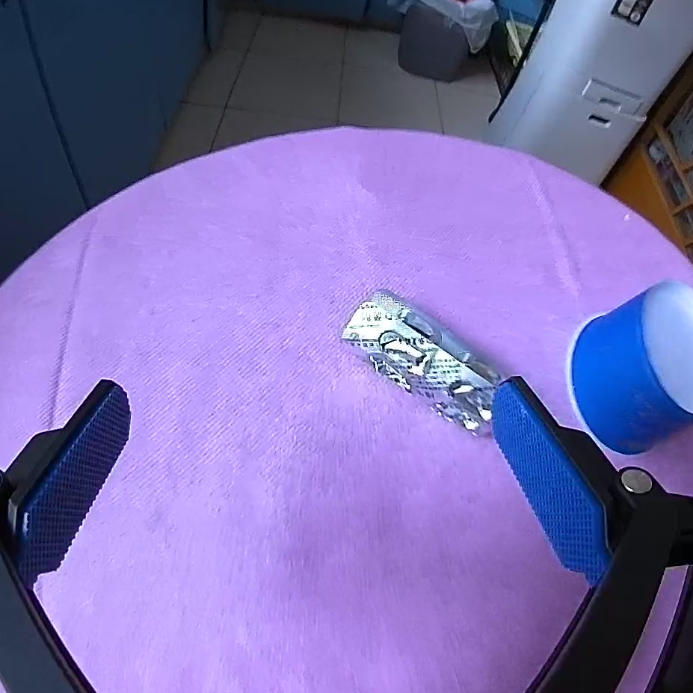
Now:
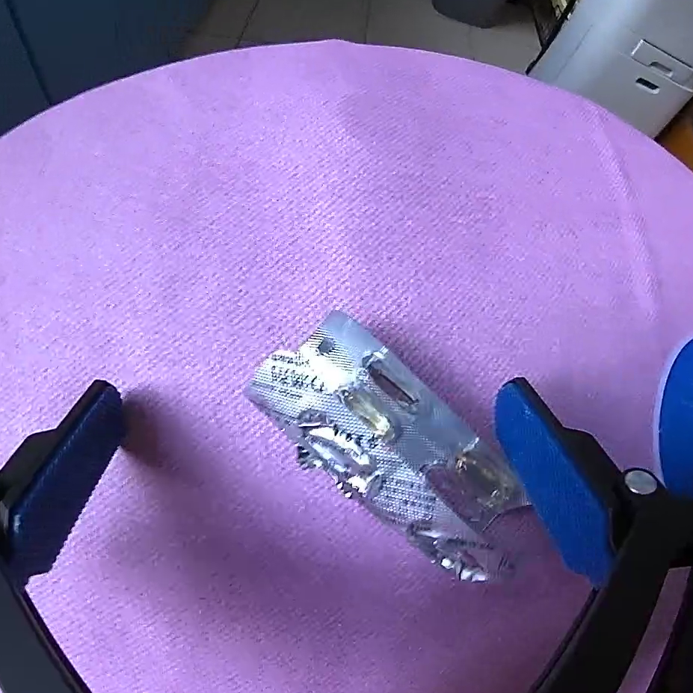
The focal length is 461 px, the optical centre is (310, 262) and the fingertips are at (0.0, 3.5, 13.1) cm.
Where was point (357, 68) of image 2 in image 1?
[366, 147]
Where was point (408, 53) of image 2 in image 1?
[398, 134]
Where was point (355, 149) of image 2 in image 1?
[369, 198]
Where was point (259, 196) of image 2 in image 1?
[315, 228]
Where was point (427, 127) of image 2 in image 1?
[412, 184]
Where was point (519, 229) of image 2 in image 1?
[474, 241]
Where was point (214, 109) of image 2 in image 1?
[279, 176]
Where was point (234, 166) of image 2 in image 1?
[297, 211]
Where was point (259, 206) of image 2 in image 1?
[316, 234]
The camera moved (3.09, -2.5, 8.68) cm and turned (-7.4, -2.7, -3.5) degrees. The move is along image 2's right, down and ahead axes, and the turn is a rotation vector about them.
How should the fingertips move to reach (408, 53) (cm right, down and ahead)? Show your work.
In image 1: (398, 134)
Lens distortion: too large to triangulate
Depth by eye: about 17.3 cm
Right of the camera: about 4.1 cm
Down from the camera: about -8.6 cm
Offset = (right, down, depth) - fingertips = (4.1, -8.6, 17.3) - (0.0, 3.5, 13.1) = (4.1, -12.1, 4.2) cm
Is that point where the fingertips would close? no
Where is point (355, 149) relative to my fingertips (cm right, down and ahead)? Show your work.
In image 1: (369, 198)
Lens distortion: small
With the camera's turn undone = (369, 198) rotated by (7.4, 2.7, 3.5) degrees = (399, 140)
Disparity in x = 399 - 355 = 44 px
Pixels from centre = 399 - 310 = 89 px
Depth = (focal length * move right - pixels from centre * move ahead) / disparity = (461 * 3.09 - 89 * 8.68) / 44 = (1424.49 - 772.52) / 44 = 651.97 / 44 = 14.8 cm
Right of the camera = (x - centre x) * depth / focal length = (355 - 310) * 14.8 / 461 = 1.4 cm
Down from the camera = (y - centre y) * depth / focal length = (149 - 262) * 14.8 / 461 = -3.6 cm
Offset = (right, down, depth) - fingertips = (1.4, -3.6, 14.8) - (0.0, 3.5, 13.1) = (1.4, -7.1, 1.7) cm
Is that point where the fingertips would close? no
